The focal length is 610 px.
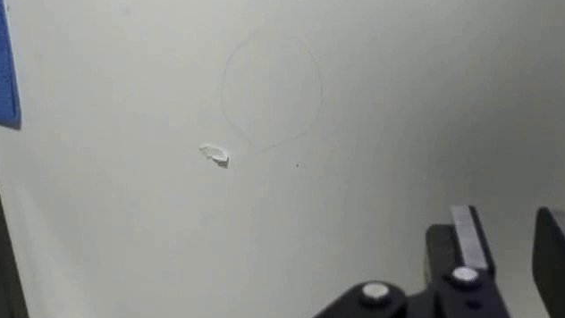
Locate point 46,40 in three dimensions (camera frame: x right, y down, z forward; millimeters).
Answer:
(-181, -93, 524)

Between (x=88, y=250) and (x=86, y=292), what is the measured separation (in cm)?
4.7

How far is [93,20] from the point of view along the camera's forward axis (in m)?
0.509

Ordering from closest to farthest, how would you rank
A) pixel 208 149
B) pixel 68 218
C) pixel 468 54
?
1. pixel 468 54
2. pixel 208 149
3. pixel 68 218

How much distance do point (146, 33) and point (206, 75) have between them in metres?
0.054

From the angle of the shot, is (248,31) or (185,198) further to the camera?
(185,198)

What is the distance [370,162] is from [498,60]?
0.428 feet

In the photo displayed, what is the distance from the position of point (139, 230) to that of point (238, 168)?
0.113 metres

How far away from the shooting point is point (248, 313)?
57.9 centimetres

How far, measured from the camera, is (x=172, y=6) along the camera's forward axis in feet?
1.607

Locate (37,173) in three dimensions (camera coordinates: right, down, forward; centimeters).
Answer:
(-20.7, 1.3, 57.3)

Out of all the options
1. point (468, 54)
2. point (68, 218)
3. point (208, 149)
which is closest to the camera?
point (468, 54)

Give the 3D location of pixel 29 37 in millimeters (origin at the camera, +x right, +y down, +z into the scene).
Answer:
(-195, -96, 527)

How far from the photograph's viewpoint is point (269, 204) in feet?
1.751

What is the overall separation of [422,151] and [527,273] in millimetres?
145

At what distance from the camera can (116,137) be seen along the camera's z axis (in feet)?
1.779

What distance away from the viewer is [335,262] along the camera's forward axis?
1.771ft

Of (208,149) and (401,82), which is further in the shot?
(208,149)

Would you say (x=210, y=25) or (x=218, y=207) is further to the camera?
(x=218, y=207)

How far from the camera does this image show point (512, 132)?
0.462 meters

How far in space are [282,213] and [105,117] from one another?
0.165 m

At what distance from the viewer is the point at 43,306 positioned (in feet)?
2.060

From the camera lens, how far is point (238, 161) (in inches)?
20.68
